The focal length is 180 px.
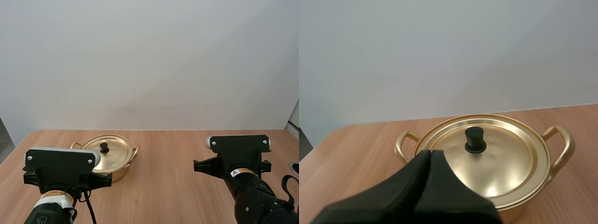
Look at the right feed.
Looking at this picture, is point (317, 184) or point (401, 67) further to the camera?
point (401, 67)

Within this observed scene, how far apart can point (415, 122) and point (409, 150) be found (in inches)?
3.96

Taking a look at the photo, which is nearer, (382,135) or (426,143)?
(426,143)

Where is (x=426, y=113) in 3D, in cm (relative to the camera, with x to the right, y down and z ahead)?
(-6.1, 0.5, 44.3)

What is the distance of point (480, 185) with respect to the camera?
18.3cm

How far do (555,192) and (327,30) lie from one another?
471 mm

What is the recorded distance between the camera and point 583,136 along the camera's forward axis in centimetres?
31.9

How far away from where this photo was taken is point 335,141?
1.336 feet

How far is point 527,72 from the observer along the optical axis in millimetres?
383

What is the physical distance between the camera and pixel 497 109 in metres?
0.43

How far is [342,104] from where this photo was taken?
0.43m

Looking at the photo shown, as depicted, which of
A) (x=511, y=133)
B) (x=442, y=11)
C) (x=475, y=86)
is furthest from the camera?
(x=475, y=86)

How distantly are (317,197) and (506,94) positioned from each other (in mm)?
396

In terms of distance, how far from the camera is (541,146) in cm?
21.9

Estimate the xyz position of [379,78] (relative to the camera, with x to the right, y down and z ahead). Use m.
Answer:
(-0.158, -0.073, 0.396)

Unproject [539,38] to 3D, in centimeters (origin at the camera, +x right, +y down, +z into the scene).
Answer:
(16.9, -14.2, 34.7)

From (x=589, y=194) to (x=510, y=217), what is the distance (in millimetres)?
116

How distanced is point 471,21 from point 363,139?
33.5 cm

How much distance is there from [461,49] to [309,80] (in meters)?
0.34

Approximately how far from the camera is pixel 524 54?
0.36 meters

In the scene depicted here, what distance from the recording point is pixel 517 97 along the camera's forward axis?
1.358ft

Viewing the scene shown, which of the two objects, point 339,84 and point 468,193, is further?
point 339,84

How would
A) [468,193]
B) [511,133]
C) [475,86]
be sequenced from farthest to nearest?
[475,86]
[511,133]
[468,193]
